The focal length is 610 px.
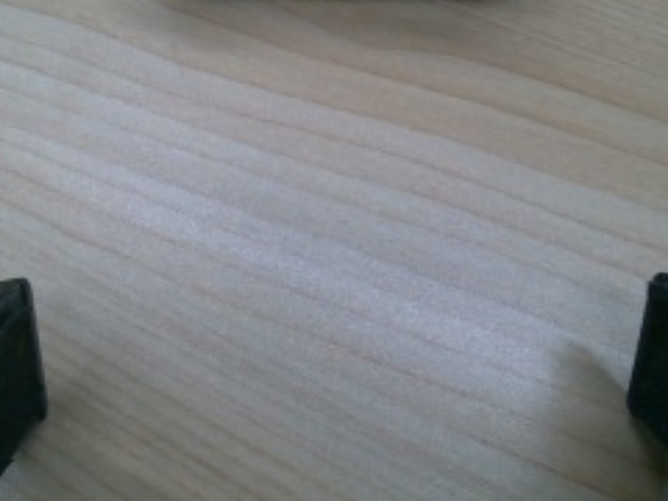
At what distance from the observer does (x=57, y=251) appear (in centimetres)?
10.5

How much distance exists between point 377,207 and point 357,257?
0.011m

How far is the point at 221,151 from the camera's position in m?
0.118

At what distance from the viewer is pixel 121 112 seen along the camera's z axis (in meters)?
0.120

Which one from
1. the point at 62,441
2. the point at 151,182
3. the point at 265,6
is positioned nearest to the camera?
the point at 62,441

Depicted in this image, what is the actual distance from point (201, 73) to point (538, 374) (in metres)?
0.088

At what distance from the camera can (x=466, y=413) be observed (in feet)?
0.323

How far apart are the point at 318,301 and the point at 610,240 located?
0.055 metres

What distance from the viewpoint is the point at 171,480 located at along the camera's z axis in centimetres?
8.9

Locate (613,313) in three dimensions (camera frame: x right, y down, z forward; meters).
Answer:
(0.048, 0.011, 0.109)

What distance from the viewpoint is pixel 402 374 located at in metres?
0.101

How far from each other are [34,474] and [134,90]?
0.076 metres

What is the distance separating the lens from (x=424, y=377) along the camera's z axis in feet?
0.331

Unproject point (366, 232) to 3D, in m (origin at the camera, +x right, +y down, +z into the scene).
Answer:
(0.006, -0.003, 0.112)

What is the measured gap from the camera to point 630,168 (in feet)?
0.405

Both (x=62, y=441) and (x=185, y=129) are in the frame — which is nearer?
(x=62, y=441)

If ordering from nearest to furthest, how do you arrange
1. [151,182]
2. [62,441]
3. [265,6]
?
[62,441] < [151,182] < [265,6]

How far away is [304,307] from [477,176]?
1.70 inches

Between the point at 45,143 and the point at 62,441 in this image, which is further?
the point at 45,143

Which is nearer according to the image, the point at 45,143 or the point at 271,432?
the point at 271,432

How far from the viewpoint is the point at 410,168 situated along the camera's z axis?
119 millimetres

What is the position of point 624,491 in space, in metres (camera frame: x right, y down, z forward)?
(0.044, 0.037, 0.096)
